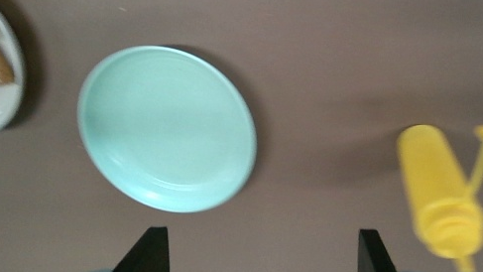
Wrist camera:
To point the jaws dead-on at the mint-green plate seen at (167, 126), how much should they move horizontally and vertically in the gripper's frame? Reply in plain English. You point straight at the mint-green plate seen at (167, 126) after moving 12.9 cm to the left and 0.1 cm up.
how far is the yellow squeeze bottle seen at (446, 212) in front of gripper along the direction its pointing
Reply in plain English. To be level with the yellow squeeze bottle seen at (446, 212), the gripper must still advance 10.5 cm.
Quick one: lateral offset from the jaws to the yellow squeeze bottle seen at (446, 212)? Reply in plain English. The left-right offset of the yellow squeeze bottle seen at (446, 212) with respect to the end effector is 12.2 cm to the right.
depth from camera for the mint-green plate seen at (167, 126)
Reply in plain English. The z-distance from the camera to the mint-green plate seen at (167, 126) is 43.7 cm.
